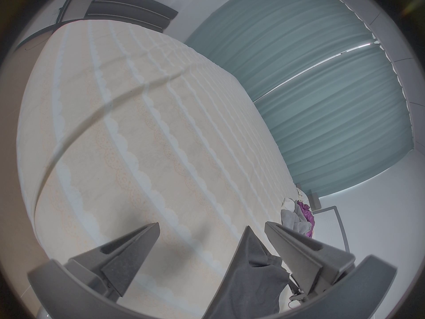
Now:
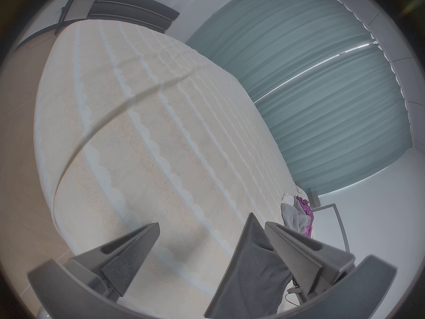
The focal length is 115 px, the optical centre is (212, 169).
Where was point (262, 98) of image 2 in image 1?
[262, 98]
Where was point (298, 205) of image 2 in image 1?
[299, 211]
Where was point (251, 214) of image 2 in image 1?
[247, 227]
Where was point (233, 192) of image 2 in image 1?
[228, 205]
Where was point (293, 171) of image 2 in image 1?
[294, 173]
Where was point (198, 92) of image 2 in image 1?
[191, 92]
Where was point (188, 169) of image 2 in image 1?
[173, 183]
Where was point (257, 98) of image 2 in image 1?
[257, 98]
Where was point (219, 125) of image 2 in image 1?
[214, 129]
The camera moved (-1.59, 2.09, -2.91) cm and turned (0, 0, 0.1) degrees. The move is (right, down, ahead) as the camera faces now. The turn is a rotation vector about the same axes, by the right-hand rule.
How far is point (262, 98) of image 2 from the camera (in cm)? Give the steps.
Same point in image 1: (262, 98)
Lens distortion: too large to triangulate
Depth by eye ≈ 127.6 cm
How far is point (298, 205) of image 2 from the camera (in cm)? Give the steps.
Same point in image 1: (299, 211)
Lens distortion: too large to triangulate
Depth by eye ≈ 53.1 cm
